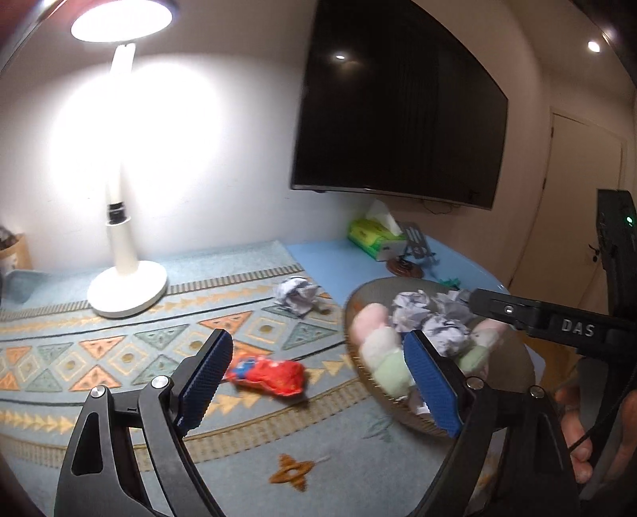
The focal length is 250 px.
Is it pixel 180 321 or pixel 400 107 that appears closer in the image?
pixel 180 321

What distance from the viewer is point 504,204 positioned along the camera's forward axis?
44.01 inches

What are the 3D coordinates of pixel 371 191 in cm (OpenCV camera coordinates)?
(11.7, -15.5, 49.1)

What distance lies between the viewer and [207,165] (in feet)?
1.328

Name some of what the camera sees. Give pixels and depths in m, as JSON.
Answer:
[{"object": "patterned mat", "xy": [119, 349], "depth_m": 0.230}, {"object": "dark TV", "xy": [397, 103], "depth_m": 0.416}, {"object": "lit white desk lamp", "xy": [125, 278], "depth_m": 0.334}, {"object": "round woven basket", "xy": [513, 369], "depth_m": 0.220}, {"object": "green tissue box", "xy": [374, 237], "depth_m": 0.567}, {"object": "red snack packet", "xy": [267, 376], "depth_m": 0.233}]

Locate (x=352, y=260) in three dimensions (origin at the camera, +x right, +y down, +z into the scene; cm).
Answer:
(8.2, -1.1, 55.2)

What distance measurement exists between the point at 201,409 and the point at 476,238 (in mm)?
1373

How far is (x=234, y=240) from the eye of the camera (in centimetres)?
50.2

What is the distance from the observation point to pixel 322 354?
0.980ft

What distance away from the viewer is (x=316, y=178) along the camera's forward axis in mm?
418

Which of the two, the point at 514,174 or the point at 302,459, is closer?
the point at 302,459

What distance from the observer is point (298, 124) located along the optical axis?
1.177 ft

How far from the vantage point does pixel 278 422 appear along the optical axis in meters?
0.207

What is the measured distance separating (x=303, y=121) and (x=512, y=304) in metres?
0.386

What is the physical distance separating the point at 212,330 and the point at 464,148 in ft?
2.615

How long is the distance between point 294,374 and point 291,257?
0.990 feet

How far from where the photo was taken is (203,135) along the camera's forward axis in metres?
0.372

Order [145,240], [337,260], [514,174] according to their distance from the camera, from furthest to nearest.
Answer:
1. [514,174]
2. [337,260]
3. [145,240]
